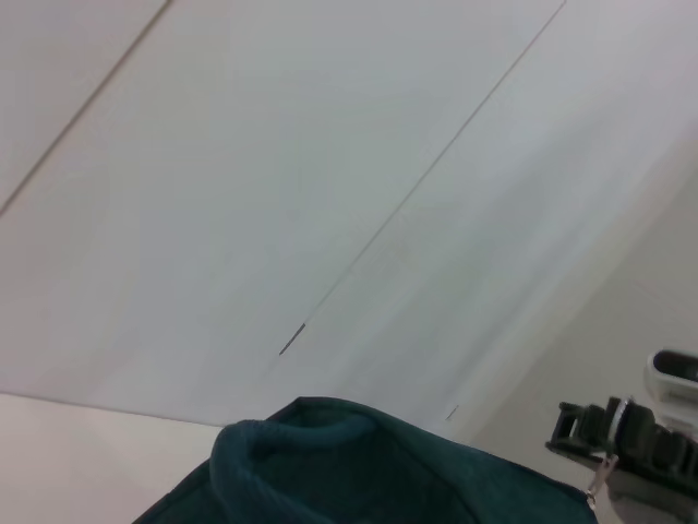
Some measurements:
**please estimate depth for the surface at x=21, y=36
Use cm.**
Around 33 centimetres.

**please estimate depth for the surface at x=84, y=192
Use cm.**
Around 42 centimetres.

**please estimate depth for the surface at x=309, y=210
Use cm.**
Around 59 centimetres.

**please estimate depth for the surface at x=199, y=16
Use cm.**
Around 40 centimetres.

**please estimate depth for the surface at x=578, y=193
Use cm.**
Around 110 centimetres.

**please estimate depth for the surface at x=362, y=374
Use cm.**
Around 91 centimetres.

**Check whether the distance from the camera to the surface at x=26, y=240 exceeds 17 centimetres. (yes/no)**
Yes.

